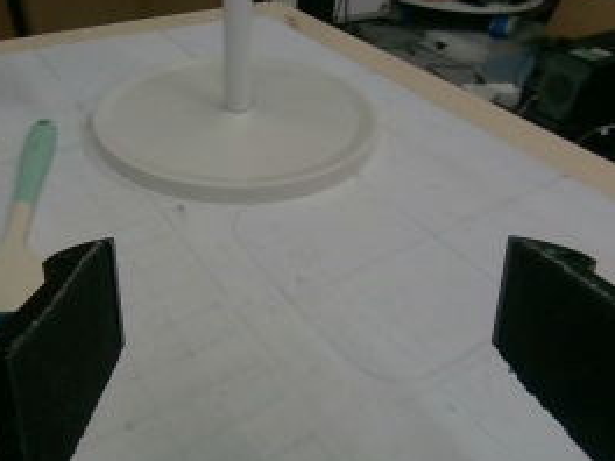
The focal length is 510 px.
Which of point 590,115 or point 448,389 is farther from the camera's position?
point 590,115

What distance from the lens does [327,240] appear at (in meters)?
0.284

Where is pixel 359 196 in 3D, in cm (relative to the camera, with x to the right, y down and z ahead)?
(3.2, -2.1, 32.1)

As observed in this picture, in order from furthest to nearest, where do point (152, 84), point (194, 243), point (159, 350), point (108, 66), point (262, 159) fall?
point (108, 66) → point (152, 84) → point (262, 159) → point (194, 243) → point (159, 350)

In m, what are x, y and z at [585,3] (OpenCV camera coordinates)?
(1.136, -0.933, 2.233)

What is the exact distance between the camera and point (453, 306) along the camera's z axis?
25.4 centimetres

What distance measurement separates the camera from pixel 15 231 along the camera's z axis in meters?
0.264

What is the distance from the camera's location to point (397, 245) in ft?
0.940

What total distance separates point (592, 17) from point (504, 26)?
0.468 meters

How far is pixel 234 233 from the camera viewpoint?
0.281m

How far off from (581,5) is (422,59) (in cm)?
65.6

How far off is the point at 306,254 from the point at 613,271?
0.541 ft

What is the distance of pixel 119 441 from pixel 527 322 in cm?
15.1

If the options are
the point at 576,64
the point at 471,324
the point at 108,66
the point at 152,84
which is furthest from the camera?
the point at 576,64

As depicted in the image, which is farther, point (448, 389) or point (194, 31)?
point (194, 31)

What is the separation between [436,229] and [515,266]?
0.676 feet

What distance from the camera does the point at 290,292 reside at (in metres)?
0.249

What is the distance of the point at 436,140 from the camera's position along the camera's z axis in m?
0.386

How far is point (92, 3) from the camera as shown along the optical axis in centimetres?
158.6

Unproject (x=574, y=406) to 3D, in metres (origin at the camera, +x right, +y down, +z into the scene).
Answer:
(0.042, 0.028, 0.083)

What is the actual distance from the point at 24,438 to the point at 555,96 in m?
1.658

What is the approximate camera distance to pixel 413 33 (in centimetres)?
255.4

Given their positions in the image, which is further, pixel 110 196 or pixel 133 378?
pixel 110 196
